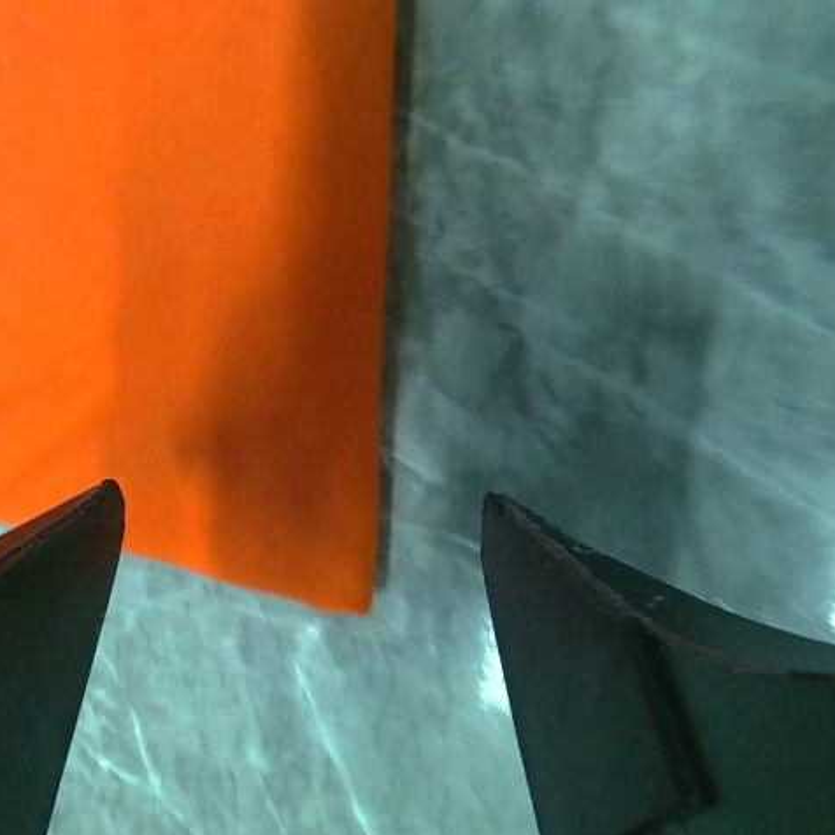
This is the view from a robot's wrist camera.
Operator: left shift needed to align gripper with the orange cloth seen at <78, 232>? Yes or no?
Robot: Yes.
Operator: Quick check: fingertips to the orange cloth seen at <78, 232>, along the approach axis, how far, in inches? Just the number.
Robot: 2.9
